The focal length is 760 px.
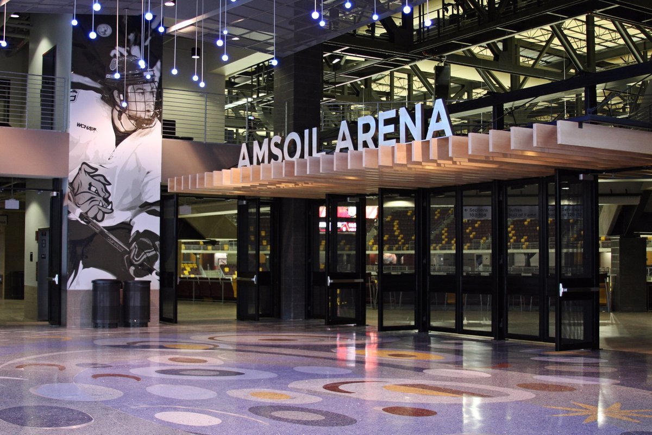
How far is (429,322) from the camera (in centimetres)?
1307

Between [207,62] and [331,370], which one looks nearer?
[331,370]

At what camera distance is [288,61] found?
52.2 feet

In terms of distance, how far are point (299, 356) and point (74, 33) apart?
8.23m

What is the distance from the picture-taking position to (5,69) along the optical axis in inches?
775

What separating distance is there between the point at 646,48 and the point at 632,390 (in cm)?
1563

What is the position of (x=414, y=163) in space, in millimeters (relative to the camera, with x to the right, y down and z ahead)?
(1163, -701, 9891)

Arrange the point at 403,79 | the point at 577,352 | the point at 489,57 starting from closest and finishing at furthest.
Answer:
the point at 577,352 → the point at 489,57 → the point at 403,79

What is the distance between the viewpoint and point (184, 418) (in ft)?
18.9

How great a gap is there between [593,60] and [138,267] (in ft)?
36.4

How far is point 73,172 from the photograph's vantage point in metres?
14.1

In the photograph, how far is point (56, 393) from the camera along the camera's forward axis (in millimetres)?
6762

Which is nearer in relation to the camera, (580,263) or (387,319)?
(580,263)

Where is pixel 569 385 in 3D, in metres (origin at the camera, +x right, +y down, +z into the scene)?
(2.45, 1.68, 7.58)

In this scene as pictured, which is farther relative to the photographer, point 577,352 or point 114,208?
point 114,208

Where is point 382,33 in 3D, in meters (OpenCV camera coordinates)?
(1.37, -4.47, 18.36)

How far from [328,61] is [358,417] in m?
15.2

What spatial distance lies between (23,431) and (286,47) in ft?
36.3

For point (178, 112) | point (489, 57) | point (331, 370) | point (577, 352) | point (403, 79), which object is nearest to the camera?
point (331, 370)

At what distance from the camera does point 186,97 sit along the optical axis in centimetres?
1819

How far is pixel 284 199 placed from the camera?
1573 centimetres

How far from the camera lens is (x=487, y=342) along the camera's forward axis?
11523 mm

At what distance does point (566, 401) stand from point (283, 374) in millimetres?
2926
